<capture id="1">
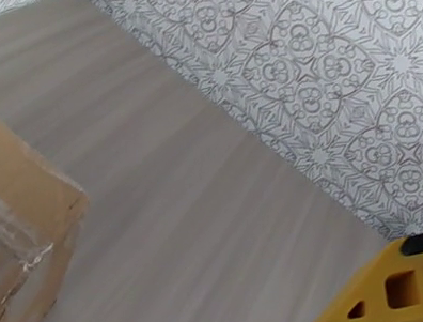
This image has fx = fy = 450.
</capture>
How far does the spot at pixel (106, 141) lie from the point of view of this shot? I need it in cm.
53.0 centimeters
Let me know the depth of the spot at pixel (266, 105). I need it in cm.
72.6 centimeters
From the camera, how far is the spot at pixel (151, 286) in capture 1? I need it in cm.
43.3 centimeters
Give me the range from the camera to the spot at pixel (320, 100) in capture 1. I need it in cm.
68.0 centimeters
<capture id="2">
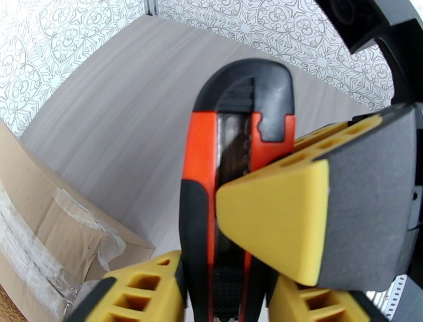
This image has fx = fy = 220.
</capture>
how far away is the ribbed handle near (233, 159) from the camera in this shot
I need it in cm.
7.7 centimeters
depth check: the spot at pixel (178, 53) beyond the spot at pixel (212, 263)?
yep
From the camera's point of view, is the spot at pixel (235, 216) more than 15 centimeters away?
nope
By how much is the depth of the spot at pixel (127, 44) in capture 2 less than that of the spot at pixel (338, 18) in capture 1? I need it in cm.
16.9 centimeters
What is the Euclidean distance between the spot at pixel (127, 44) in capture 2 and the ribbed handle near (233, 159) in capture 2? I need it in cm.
50.5 centimeters
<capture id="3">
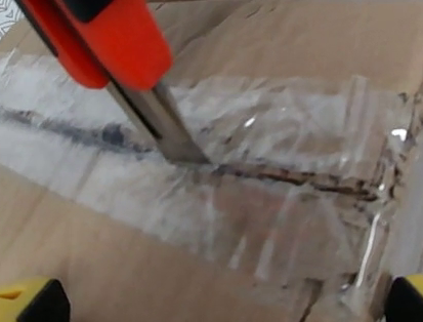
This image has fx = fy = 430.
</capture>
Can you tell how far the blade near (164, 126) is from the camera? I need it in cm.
10.2 centimeters
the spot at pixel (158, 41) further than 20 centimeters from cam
nope
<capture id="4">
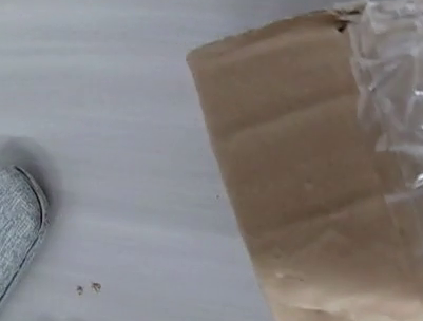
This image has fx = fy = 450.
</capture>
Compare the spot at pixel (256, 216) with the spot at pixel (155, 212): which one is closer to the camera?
the spot at pixel (256, 216)
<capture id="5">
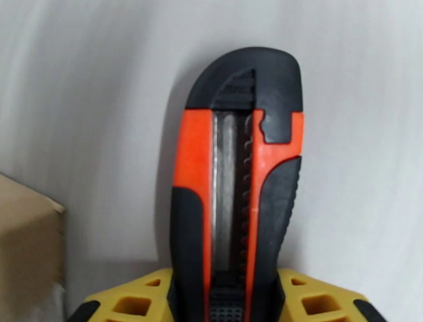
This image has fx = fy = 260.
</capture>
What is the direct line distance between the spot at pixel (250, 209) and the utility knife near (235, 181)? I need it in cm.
1.1 centimeters
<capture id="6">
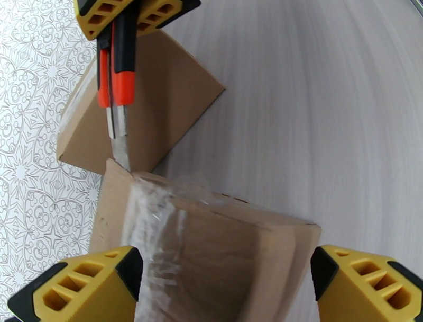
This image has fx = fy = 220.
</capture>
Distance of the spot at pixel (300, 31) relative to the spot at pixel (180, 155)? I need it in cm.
27.0 centimeters
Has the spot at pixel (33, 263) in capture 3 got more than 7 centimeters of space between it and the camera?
yep
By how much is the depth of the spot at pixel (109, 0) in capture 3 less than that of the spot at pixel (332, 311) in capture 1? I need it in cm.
5.0 centimeters
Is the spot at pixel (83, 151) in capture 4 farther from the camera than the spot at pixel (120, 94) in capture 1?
nope
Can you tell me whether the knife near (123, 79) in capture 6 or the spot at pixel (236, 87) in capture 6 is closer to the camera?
the knife near (123, 79) in capture 6
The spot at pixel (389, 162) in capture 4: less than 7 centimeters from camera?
nope
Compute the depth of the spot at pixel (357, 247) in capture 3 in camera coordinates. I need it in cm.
8.7 centimeters
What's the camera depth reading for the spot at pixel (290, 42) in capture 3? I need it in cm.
12.7 centimeters
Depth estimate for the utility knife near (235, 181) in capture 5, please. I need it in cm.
8.1 centimeters
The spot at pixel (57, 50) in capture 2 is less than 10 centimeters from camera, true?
nope
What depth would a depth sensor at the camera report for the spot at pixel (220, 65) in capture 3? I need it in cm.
13.2 centimeters
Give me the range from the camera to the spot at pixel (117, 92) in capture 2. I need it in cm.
37.6 centimeters
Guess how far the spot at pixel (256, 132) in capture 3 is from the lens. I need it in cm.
11.2 centimeters
